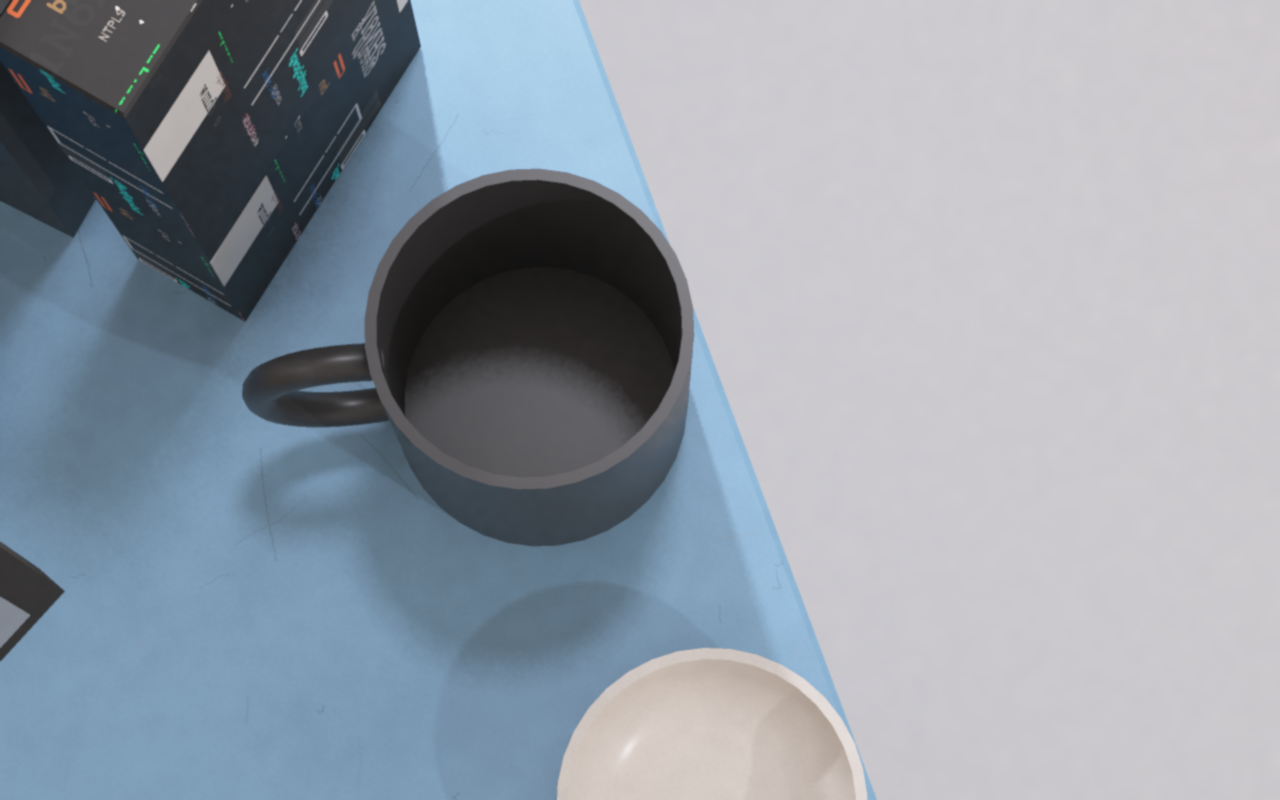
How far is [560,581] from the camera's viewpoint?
2.512 ft

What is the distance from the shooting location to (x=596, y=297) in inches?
30.66

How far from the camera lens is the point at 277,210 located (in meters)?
0.75

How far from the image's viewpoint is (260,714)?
0.76 m

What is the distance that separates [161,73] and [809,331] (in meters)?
1.08

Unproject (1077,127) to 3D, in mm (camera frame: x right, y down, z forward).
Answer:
(272, -169, 1688)

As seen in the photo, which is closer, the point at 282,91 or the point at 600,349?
the point at 282,91

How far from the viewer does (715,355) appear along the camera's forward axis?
5.436 feet

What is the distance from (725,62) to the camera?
5.566ft

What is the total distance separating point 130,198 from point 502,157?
136 mm

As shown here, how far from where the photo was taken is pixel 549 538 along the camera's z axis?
75.5 cm

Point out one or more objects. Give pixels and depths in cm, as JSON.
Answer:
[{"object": "mug", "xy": [515, 357], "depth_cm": 77.5}]

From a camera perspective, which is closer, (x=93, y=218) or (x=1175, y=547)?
(x=93, y=218)

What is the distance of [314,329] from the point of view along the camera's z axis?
781mm

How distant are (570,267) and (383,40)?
84mm

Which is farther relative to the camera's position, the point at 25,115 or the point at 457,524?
the point at 457,524

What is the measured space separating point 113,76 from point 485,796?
9.82 inches

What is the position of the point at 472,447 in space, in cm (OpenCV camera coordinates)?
(-4.7, 1.3, 76.9)
